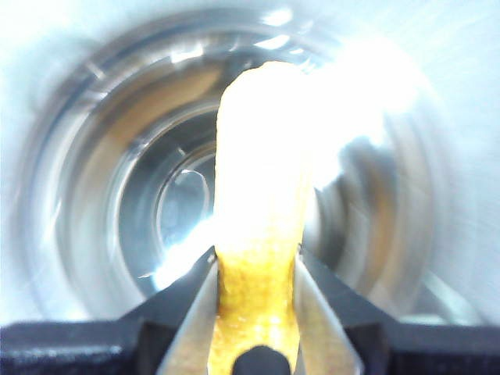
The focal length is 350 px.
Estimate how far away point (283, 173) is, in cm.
11.5
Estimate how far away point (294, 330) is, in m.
0.128
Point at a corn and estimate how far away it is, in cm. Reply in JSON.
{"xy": [258, 196], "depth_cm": 11.5}
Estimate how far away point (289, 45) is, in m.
0.233
